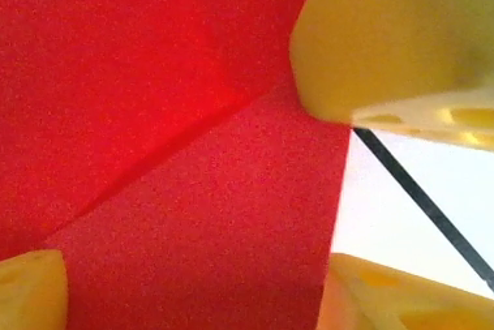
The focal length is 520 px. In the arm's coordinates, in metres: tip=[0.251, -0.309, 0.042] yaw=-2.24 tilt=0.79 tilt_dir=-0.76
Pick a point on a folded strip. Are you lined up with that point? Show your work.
Folded strip: at (189, 275)
Spot straight below the gripper: (181, 276)
Gap right in the image ≈ 0.001 m
Gap up in the image ≈ 0.001 m
Image right, in the arm's axes = (cos(yaw), sin(yaw)) = (cos(-2.24), sin(-2.24)) = (-0.620, -0.784)
Image up, in the arm's axes = (-sin(yaw), cos(yaw)) = (0.784, -0.620)
Move = gap right × image right + gap up × image up = 0.001 × (-0.620, -0.784) + 0.001 × (0.784, -0.620) = (0.000, -0.001) m
New position = tip + move = (0.251, -0.309) + (0.000, -0.001) = (0.251, -0.310) m
Distance to move = √(0.000² + (-0.001)²) = 0.001 m
Lined up (within 0.02 m)? 0.001 < 0.02, so yes
